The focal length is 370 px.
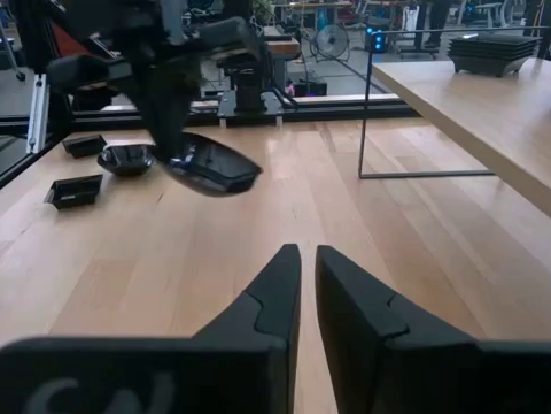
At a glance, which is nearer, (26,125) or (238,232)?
(238,232)

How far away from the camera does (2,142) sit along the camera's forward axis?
2.216 ft

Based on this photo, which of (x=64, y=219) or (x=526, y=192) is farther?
(x=64, y=219)

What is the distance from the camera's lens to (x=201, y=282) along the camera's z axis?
1.142 feet

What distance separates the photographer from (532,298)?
0.32m

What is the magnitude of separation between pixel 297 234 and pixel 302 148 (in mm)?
247

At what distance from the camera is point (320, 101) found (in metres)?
0.78

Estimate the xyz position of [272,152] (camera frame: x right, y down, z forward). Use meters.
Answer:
(-0.005, -0.089, 0.611)

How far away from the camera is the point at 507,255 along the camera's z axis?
0.37 meters

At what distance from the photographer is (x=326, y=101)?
0.78 meters

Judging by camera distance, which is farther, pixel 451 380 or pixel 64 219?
pixel 64 219

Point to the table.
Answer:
[307, 250]

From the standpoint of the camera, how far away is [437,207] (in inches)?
17.91

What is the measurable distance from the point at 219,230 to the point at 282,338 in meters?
0.37

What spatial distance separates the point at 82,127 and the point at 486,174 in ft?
2.36

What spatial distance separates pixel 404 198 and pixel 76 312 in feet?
1.26

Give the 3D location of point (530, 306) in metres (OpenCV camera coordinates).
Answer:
(0.215, 0.084, 0.312)

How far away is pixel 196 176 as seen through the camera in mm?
307
